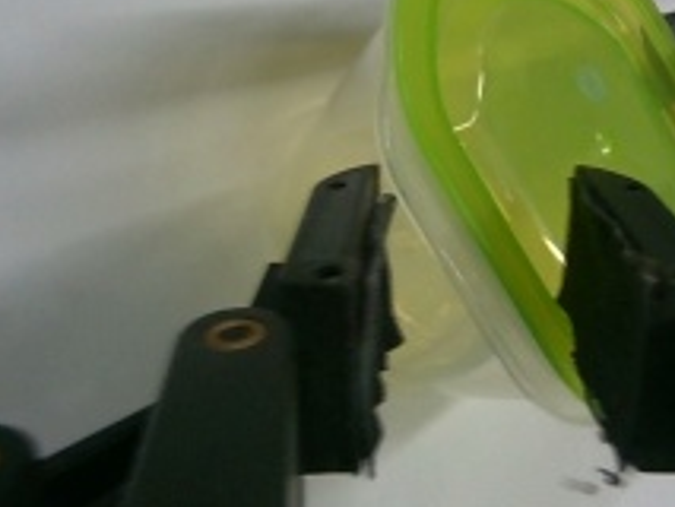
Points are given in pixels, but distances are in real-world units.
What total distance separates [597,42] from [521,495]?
10.6 cm

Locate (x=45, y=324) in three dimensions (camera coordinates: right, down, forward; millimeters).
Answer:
(-49, 12, 123)

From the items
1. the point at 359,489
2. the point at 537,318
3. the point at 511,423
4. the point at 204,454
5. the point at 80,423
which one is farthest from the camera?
the point at 511,423

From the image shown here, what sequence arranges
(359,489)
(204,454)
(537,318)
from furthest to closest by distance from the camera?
(359,489)
(537,318)
(204,454)

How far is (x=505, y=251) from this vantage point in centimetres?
8.8

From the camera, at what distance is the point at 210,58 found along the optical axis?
16.1 cm

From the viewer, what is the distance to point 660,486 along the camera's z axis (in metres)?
0.190

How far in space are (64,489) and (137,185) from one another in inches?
3.21

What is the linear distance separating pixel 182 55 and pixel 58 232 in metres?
0.052

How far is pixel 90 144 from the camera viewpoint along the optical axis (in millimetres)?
138

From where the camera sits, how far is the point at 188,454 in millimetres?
58

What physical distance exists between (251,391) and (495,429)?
0.115 m

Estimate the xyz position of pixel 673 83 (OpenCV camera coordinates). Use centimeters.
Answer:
(7.8, -3.9, 15.0)

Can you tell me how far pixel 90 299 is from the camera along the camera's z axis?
0.128m

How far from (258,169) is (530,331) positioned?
0.275 feet

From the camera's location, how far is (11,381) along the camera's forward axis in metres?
0.117

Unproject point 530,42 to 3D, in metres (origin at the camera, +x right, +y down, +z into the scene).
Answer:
(0.039, -0.042, 0.133)

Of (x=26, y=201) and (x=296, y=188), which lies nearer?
(x=26, y=201)

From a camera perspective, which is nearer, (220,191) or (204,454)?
(204,454)

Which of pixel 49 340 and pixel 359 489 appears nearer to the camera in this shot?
pixel 49 340

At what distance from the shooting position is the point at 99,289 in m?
0.130

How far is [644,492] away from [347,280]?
0.497 feet

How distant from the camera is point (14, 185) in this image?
5.05 inches
